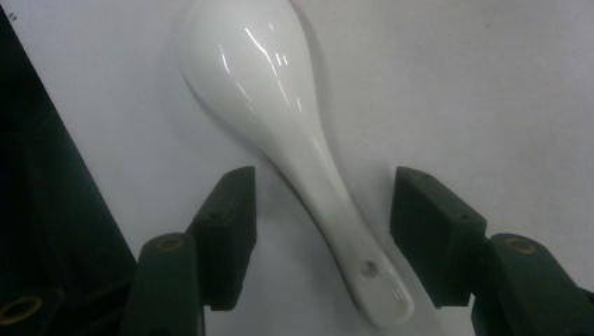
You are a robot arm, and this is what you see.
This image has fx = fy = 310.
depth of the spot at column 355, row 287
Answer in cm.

11.1 centimeters

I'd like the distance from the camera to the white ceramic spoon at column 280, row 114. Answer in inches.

4.1 inches

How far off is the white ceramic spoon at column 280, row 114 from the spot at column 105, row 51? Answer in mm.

71 millimeters

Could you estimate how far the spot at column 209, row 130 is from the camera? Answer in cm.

11.3 centimeters

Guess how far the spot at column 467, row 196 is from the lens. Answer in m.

0.111 meters

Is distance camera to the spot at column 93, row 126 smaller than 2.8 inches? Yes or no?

no

